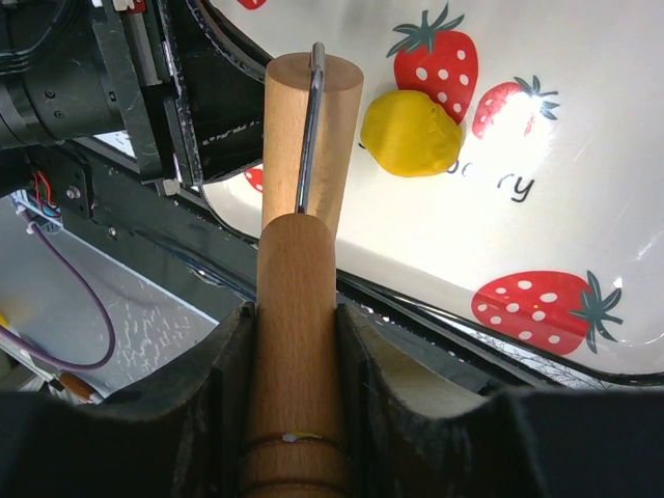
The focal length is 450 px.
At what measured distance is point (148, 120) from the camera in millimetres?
177

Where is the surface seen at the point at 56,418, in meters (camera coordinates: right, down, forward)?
(-0.020, 0.012, 0.031)

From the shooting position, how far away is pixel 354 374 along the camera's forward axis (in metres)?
0.09

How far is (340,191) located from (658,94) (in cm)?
15.8

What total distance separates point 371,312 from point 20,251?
0.51 metres

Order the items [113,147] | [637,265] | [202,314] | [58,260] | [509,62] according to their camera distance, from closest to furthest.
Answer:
[509,62] < [637,265] < [113,147] < [202,314] < [58,260]

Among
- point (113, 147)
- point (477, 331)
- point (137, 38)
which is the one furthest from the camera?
point (113, 147)

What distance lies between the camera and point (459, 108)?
26.3 centimetres

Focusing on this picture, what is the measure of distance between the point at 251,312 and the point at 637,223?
0.23m

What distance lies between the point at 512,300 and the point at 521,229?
0.05 meters

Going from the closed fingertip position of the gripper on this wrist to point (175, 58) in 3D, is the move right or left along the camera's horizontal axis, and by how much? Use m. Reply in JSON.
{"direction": "left", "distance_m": 0.048}

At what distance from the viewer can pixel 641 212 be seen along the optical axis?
0.25m

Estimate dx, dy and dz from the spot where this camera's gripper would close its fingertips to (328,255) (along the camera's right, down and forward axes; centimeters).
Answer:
(1.1, -1.8, 0.8)

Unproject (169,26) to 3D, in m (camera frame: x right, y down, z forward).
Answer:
(-0.060, -0.082, 0.160)

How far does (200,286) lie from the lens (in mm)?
447

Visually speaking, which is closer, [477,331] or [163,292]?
[477,331]

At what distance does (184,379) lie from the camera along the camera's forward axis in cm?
8.0

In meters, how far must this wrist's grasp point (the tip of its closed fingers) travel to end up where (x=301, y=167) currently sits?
0.06

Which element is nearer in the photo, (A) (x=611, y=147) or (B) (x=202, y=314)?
(A) (x=611, y=147)

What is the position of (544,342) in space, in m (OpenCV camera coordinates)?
(0.142, 0.064, 0.312)

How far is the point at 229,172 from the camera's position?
219 millimetres

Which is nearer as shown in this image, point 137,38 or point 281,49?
point 137,38

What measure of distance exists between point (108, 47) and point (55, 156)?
1.117ft

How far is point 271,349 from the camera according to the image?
0.12 meters

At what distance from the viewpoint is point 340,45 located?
0.27 metres

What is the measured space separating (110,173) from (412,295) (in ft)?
1.00

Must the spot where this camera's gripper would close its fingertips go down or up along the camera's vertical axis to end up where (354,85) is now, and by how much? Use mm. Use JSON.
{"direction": "up", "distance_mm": 84}
